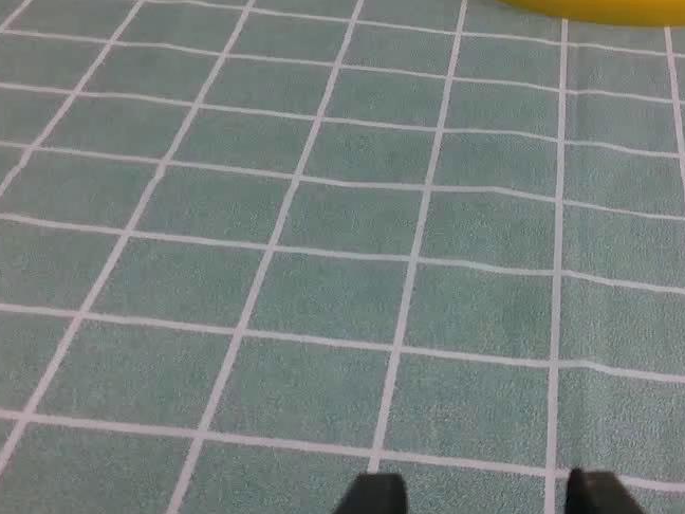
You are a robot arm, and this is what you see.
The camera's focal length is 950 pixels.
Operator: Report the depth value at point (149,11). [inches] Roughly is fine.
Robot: about 17 in
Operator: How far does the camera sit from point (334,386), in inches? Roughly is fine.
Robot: about 11 in
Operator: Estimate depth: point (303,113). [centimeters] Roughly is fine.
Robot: about 38 cm
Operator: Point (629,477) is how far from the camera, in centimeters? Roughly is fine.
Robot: about 25 cm
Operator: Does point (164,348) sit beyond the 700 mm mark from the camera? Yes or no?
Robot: no
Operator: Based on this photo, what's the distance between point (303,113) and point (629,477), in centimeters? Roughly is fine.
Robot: about 20 cm
